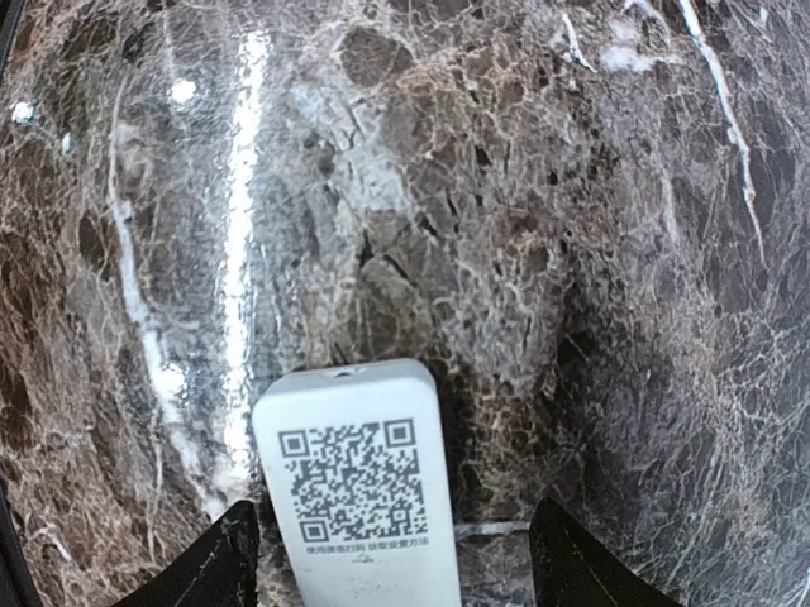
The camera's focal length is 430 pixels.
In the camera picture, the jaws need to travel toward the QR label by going up.
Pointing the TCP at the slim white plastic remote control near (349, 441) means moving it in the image up.
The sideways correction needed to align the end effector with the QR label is 0.3 inches to the left.
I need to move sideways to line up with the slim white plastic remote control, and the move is 0.3 inches to the left.
